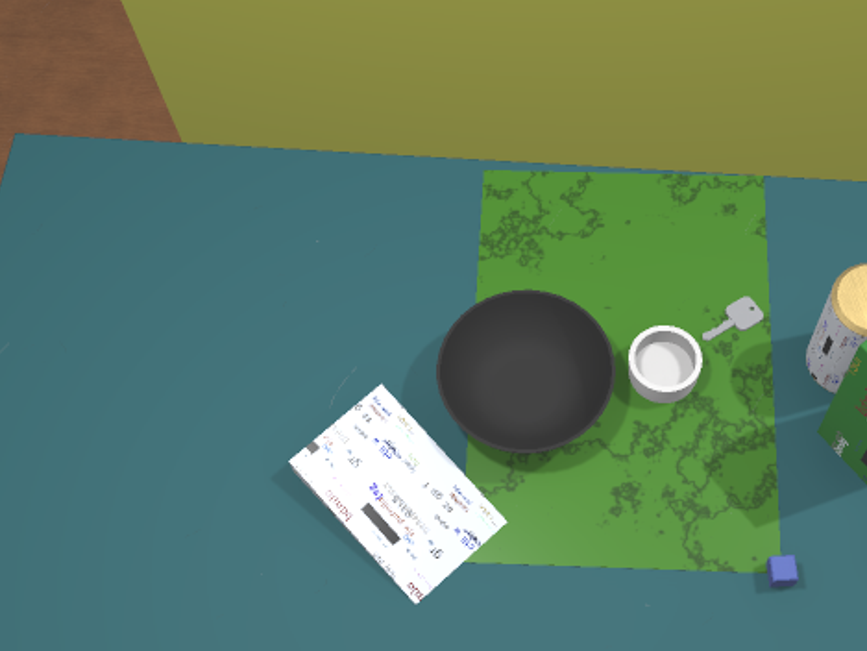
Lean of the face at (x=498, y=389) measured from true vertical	89°
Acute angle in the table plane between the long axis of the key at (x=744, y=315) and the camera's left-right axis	31°
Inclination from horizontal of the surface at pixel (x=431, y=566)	10°
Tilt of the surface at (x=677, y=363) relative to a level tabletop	1°
